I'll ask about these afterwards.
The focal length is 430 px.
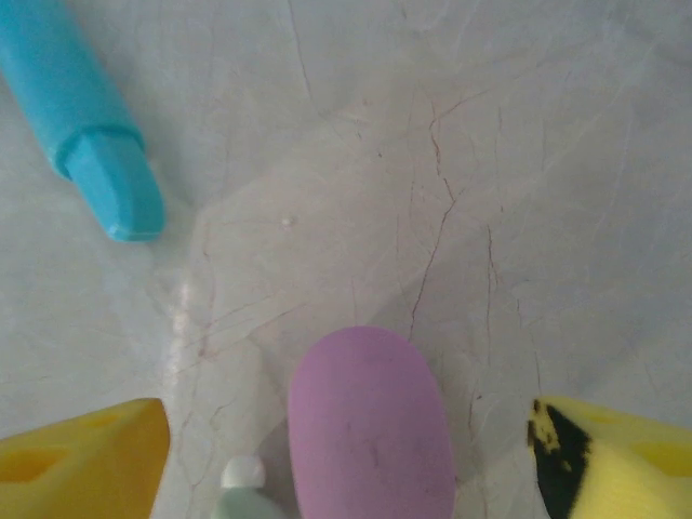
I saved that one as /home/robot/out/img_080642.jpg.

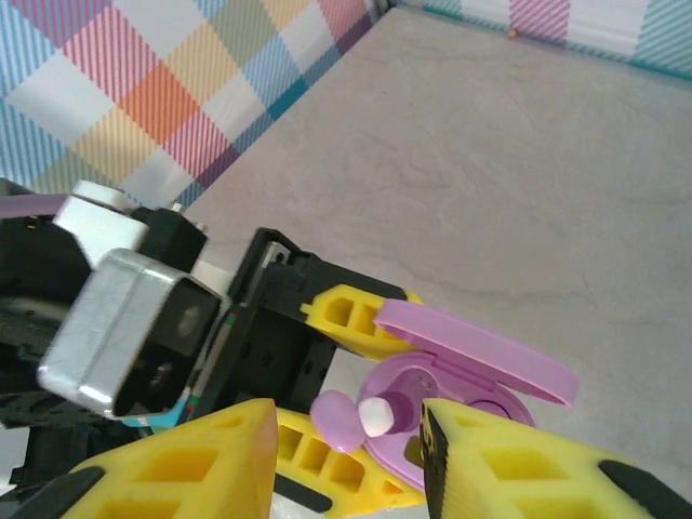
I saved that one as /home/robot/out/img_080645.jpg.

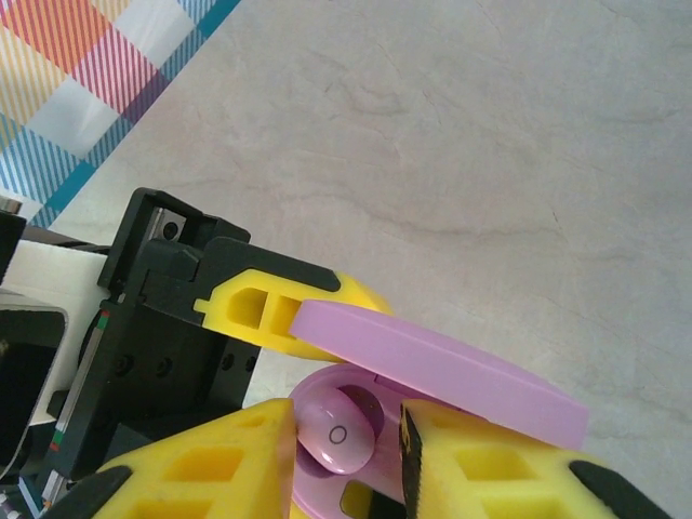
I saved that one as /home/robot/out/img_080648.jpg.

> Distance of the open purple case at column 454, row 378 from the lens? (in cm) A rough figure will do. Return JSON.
{"value_cm": 7}
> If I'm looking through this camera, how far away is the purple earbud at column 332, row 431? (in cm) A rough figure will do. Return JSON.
{"value_cm": 9}
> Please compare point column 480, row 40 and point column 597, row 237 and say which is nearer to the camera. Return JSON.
{"value": "point column 597, row 237"}
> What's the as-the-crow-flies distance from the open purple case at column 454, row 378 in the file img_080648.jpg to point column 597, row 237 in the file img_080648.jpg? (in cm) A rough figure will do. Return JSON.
{"value_cm": 36}
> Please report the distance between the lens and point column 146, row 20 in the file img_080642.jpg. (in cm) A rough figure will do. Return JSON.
{"value_cm": 19}
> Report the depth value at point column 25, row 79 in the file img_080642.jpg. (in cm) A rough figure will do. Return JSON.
{"value_cm": 15}
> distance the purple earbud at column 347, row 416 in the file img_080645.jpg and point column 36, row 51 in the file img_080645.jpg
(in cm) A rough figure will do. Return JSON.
{"value_cm": 59}
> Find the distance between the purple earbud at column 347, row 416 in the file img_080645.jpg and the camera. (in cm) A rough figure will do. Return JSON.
{"value_cm": 14}
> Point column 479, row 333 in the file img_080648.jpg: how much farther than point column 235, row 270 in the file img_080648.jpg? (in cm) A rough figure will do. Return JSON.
{"value_cm": 26}
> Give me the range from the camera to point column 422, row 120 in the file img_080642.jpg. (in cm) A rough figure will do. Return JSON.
{"value_cm": 17}
